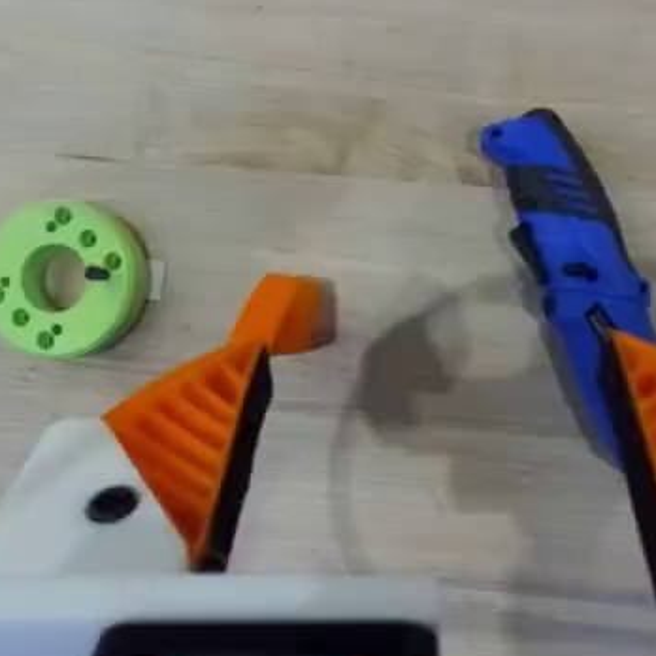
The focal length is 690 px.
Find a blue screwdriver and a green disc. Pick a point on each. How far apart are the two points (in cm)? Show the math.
Blue screwdriver: pixel (568, 274), depth ~ 35.2 cm
Green disc: pixel (63, 276), depth ~ 39.8 cm
Gap in the image plane ~ 28.2 cm
Depth gap = 39.8 - 35.2 = 4.6 cm
Total distance = sqrt(gap in the image plane**2 + depth gap**2) = sqrt(28.2**2 + 4.6**2) = 28.6 cm
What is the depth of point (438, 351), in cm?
39.0
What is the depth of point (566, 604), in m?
0.384
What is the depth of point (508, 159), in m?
0.359
